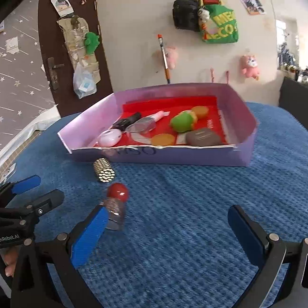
Operator: How far does the camera sit from the spot at (261, 146)? In centimetres, please. Round it.
Robot: 19
Operator: how far the brown pebble-like case at (204, 137) from the spot at (261, 146)
In centimetres, please. Round it.
Robot: 11
Operator: I need to know if the red round cap at (118, 191) is closer than 36 centimetres to the camera.
Robot: Yep.
Operator: Checking: how far is the red round cap at (118, 191) from the purple box at (245, 118)? In centimetres, please. Round it.
Robot: 19
Operator: What depth would a depth sensor at the camera report for the purple box at (245, 118)? In centimetres, please. Round it.
Robot: 17
Operator: the depth at the brown pebble-like case at (204, 137)? In centimetres, please. Round it.
Robot: 20
Operator: Compute the depth of the gold studded cylinder at (104, 170) in camera coordinates. In centimetres, please. Round it.
Robot: 19
Operator: How far from the camera would you say the spot at (256, 78) is? In centimetres, please. Round it.
Robot: 93
